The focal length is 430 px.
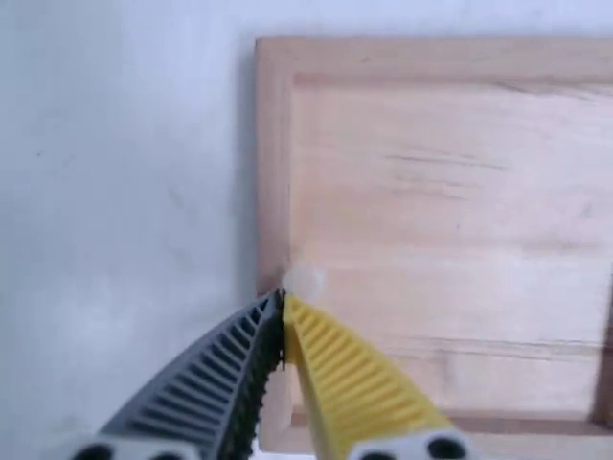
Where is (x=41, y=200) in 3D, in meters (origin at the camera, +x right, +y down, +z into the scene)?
(-0.079, -0.009, 0.129)

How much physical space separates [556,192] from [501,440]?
0.263ft

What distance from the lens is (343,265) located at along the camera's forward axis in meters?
0.131

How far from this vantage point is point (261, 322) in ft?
0.365

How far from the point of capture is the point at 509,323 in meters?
0.133

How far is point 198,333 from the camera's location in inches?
5.35

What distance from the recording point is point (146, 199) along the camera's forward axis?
0.129 meters

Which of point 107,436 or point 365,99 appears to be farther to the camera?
point 365,99

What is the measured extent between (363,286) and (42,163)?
10.2 centimetres

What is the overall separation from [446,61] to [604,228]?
67mm

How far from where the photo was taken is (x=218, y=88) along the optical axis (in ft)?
0.402

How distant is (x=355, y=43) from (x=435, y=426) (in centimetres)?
9.7

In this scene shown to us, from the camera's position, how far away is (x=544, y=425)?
13.8 cm

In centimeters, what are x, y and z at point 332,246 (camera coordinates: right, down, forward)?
(0.8, 0.4, 13.0)

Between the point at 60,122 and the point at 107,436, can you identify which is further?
the point at 60,122

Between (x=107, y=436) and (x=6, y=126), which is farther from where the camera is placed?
(x=6, y=126)

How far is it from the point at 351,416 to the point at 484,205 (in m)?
0.074

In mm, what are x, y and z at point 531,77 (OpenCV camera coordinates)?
(62, -43, 120)

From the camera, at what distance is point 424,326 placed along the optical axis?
5.25 inches

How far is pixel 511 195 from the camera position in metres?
0.126

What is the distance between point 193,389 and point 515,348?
98 mm
